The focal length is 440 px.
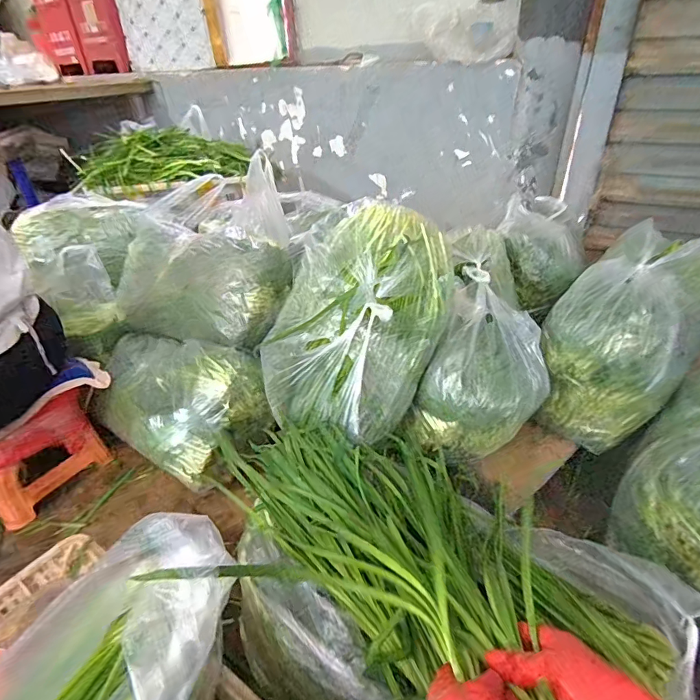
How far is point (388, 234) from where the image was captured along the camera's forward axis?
2.569 feet

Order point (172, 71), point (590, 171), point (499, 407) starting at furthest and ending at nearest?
point (172, 71)
point (590, 171)
point (499, 407)

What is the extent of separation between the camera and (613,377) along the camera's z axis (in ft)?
2.57

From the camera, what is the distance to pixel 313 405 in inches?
31.52

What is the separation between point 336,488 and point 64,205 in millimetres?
1309

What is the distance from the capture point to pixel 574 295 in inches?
33.70

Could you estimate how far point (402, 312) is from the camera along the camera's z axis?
0.78 m

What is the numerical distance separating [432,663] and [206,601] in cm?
26.9

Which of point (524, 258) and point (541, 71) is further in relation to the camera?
point (541, 71)

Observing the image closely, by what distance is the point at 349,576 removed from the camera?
22.56 inches

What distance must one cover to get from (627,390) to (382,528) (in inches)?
20.60

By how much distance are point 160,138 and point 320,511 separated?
1425 millimetres

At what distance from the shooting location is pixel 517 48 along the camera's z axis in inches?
51.73

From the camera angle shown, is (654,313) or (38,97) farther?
(38,97)

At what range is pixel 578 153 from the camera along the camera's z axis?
1416 millimetres

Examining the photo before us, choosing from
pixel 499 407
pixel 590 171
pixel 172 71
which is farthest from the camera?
pixel 172 71

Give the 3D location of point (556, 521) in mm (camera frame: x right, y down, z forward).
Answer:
(438, 364, 932)

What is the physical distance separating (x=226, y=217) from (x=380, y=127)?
0.75 meters

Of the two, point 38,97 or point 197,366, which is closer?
point 197,366

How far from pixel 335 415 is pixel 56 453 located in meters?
0.69

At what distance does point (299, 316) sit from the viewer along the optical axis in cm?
84.5

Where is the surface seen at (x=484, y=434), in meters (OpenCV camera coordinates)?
(0.244, 0.153, 0.798)

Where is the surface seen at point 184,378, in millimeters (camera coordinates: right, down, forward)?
(-364, 63, 967)
